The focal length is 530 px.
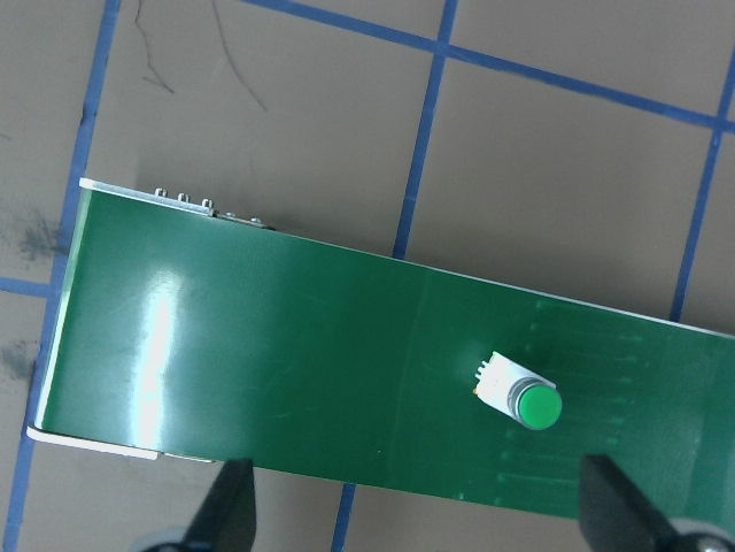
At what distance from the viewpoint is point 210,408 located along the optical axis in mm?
335

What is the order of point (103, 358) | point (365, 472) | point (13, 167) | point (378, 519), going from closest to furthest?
point (103, 358), point (365, 472), point (13, 167), point (378, 519)

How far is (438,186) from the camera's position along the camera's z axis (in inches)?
16.44

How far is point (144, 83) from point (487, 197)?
0.893 ft

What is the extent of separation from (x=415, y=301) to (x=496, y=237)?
0.115 m

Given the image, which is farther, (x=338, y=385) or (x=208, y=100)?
(x=208, y=100)

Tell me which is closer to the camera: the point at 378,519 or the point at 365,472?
the point at 365,472

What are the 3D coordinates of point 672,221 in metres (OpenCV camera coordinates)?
(0.249, -0.043, 0.443)

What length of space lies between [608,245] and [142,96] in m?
0.380

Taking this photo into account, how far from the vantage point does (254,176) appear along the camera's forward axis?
40.0 centimetres

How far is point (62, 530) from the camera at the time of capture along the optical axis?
0.395 m

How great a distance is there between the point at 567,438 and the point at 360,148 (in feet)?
0.847

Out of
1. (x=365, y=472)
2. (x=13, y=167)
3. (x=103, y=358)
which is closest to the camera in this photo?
(x=103, y=358)

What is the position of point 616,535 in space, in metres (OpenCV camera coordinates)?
(0.056, 0.061, 0.122)

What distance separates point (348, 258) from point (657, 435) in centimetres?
25.3

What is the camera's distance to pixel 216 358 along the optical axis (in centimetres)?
33.5

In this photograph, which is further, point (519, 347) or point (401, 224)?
point (401, 224)

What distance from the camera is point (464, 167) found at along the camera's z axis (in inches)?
16.52

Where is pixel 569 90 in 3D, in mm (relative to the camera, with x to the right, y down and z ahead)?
(157, -147, 427)

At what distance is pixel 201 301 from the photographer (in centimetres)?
33.2

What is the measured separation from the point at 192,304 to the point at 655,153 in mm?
381

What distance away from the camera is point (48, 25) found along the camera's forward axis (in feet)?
1.239

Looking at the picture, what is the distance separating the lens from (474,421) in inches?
14.07
